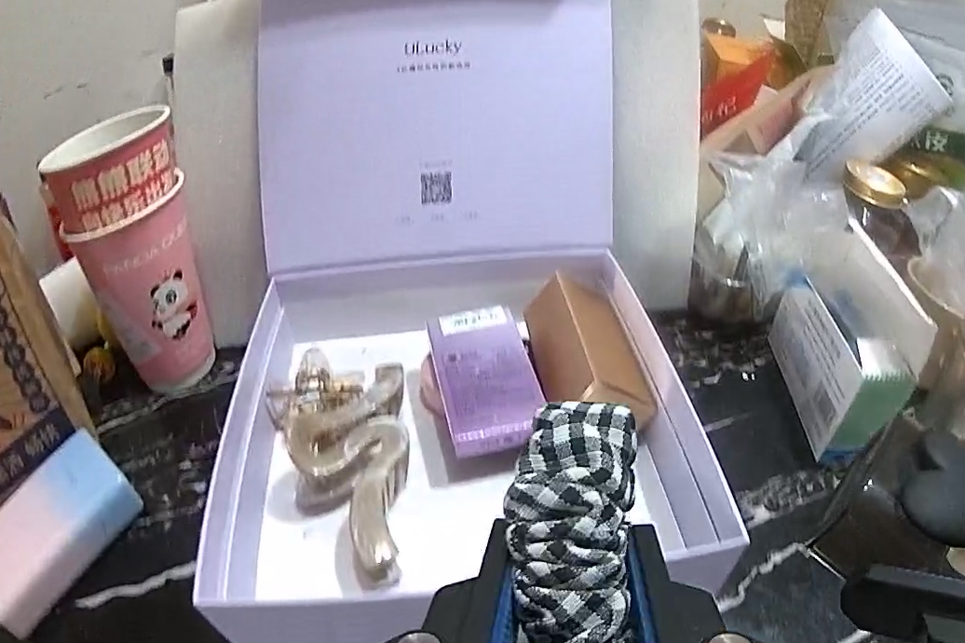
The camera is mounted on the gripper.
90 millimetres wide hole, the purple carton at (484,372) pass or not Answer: yes
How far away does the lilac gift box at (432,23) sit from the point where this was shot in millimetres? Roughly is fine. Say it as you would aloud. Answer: two hundred ninety millimetres
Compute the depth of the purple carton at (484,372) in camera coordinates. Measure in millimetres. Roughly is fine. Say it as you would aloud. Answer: three hundred millimetres
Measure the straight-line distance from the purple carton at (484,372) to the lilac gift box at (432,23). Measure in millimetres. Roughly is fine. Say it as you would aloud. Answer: two hundred eighteen millimetres
